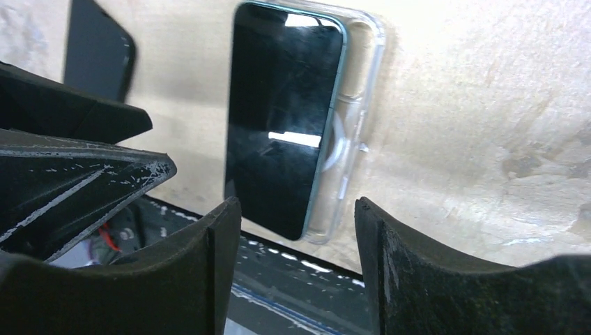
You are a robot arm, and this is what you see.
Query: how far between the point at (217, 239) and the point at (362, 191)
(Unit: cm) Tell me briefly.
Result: The estimated distance from the point at (362, 191) to the point at (217, 239) is 11.4 centimeters.
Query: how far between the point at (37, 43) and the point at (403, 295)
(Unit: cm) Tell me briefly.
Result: The estimated distance from the point at (403, 295) to the point at (37, 43) is 40.8 centimeters.
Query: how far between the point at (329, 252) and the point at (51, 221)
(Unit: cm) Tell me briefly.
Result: The estimated distance from the point at (51, 221) to the point at (329, 252) is 16.8 centimeters.
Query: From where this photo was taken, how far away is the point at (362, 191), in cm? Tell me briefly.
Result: Along the camera's viewing axis, the point at (362, 191) is 19.6 centimeters out.
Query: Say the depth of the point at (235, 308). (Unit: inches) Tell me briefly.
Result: The depth of the point at (235, 308) is 11.9 inches.
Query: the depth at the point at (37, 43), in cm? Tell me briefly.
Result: The estimated depth of the point at (37, 43) from the camera is 30.6 centimeters.
